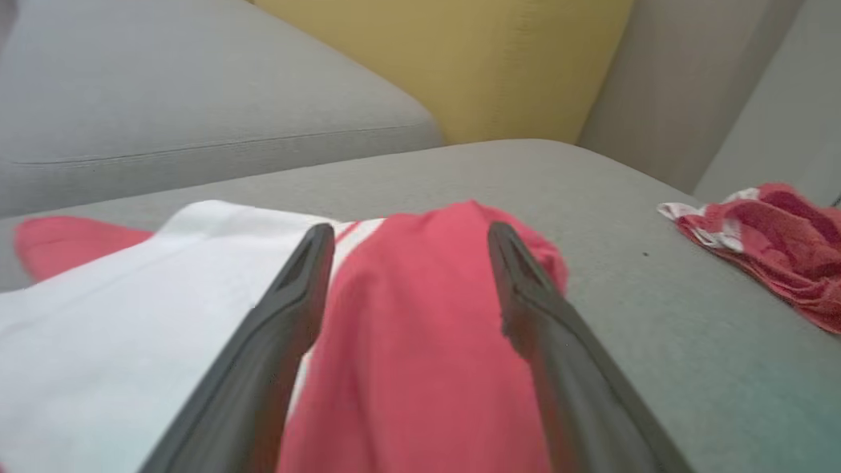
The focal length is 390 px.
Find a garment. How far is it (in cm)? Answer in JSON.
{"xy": [791, 240], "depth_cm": 28.6}
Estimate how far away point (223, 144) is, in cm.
42.5
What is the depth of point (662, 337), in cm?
22.3
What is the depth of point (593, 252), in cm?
28.4
